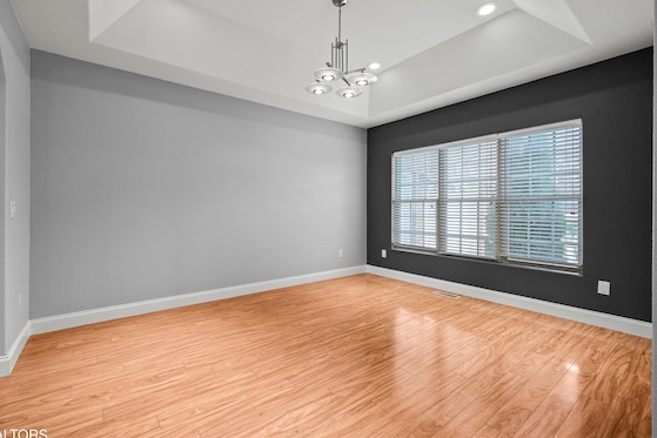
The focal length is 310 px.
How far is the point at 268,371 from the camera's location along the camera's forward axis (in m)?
2.38

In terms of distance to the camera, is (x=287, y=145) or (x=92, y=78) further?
(x=287, y=145)

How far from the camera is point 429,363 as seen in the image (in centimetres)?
255

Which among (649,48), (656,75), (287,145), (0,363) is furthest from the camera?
(287,145)

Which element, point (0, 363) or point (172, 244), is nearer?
point (0, 363)

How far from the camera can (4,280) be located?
2170 mm

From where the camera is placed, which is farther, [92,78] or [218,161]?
[218,161]

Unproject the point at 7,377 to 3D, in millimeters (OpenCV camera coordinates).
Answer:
(-2291, 1129, 2195)

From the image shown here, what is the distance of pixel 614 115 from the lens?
326 centimetres

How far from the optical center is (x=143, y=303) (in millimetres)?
3527

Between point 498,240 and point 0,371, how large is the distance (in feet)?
16.6

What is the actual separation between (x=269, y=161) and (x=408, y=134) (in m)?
2.34

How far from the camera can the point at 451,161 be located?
4.70 m

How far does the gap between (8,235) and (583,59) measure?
17.7 ft

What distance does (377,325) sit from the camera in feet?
10.9

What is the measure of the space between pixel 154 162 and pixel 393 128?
3.77 metres

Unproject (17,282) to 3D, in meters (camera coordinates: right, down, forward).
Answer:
(-2.57, 0.52, 2.51)

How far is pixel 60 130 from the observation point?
300 cm

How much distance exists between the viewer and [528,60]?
331cm

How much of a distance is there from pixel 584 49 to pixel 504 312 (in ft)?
9.36

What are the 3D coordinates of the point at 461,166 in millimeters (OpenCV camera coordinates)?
(1917, -775, 4583)

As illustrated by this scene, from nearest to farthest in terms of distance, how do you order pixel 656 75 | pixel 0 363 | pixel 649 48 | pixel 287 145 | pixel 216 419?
pixel 656 75 → pixel 216 419 → pixel 0 363 → pixel 649 48 → pixel 287 145

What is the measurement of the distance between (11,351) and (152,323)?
110 cm
